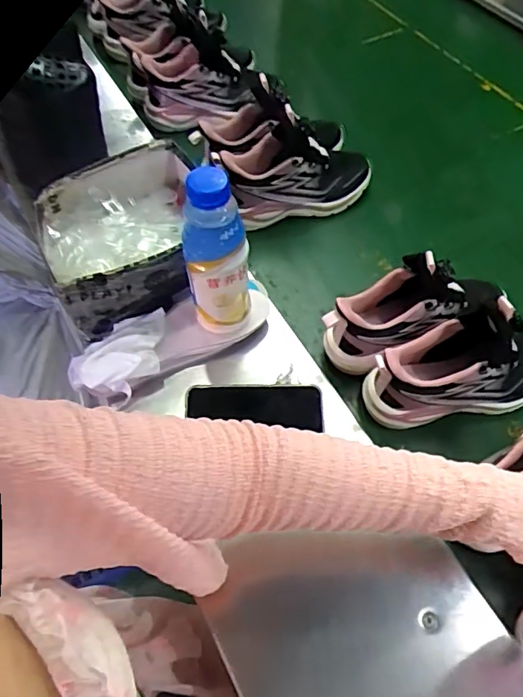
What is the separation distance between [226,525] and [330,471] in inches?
3.42

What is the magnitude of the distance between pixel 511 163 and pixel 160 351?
2.074 ft

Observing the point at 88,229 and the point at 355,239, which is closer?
the point at 88,229

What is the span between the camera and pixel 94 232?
59.7 centimetres

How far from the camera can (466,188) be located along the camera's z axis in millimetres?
766

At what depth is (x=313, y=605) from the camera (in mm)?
518

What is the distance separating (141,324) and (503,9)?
1180 mm

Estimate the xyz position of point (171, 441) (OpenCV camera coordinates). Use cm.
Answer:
(-6.1, 6.3, 34.7)

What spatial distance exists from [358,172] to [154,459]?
586 mm

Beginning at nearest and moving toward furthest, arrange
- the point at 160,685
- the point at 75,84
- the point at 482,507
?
the point at 482,507, the point at 160,685, the point at 75,84

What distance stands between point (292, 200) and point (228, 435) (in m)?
0.456

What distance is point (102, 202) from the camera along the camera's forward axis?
0.621 metres

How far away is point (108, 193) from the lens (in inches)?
24.94

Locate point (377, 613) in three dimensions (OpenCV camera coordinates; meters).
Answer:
(0.108, 0.248, 0.479)

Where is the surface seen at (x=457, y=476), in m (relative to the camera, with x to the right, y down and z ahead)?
(0.156, 0.102, 0.409)

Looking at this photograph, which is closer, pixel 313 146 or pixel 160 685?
pixel 160 685

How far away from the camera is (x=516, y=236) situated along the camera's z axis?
72.1 centimetres

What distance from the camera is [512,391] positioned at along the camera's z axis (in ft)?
1.910

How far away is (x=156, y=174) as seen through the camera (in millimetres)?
658

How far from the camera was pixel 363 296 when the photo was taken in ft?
1.945

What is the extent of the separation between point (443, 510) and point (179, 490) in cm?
21.1

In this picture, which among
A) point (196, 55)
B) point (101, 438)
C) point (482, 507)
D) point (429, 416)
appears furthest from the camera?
point (196, 55)
